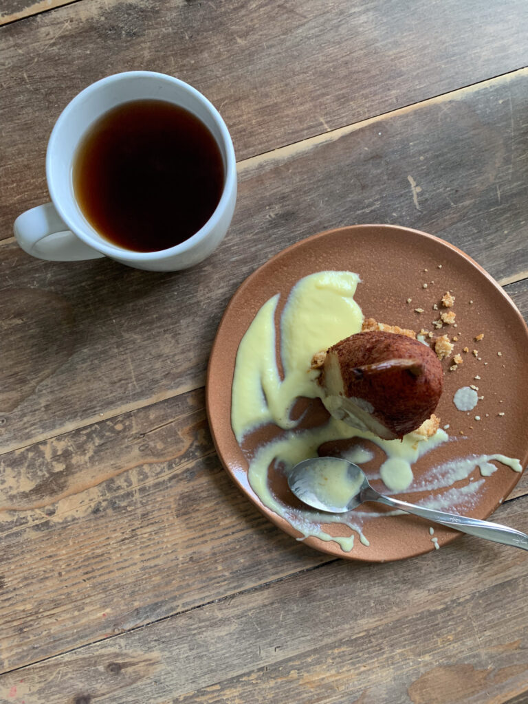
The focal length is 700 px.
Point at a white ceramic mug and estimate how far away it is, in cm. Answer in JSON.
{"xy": [64, 210], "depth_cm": 31.8}
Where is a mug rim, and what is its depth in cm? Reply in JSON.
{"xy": [116, 248], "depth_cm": 32.9}
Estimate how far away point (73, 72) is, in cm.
40.1
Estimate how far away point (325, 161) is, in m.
0.40
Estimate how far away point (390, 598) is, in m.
0.40
